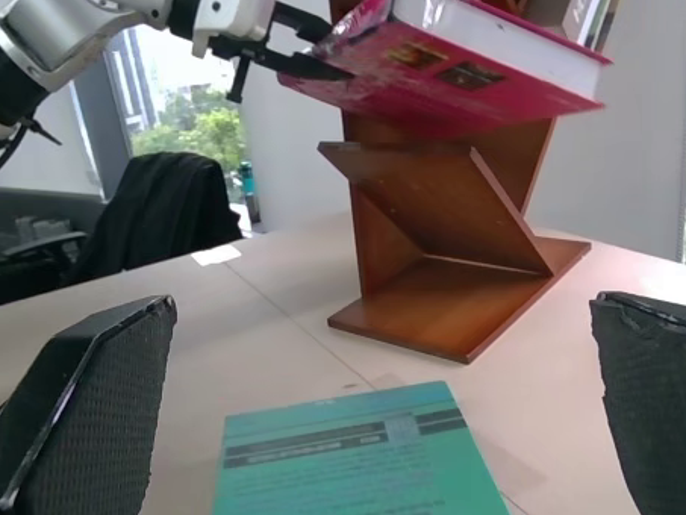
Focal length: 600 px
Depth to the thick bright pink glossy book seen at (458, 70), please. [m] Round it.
0.36
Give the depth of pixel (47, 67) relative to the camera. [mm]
419
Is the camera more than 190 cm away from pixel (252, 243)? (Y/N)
N
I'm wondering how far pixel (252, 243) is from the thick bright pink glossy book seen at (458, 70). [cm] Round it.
59
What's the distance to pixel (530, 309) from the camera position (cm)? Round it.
56
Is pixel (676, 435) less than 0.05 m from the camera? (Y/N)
N
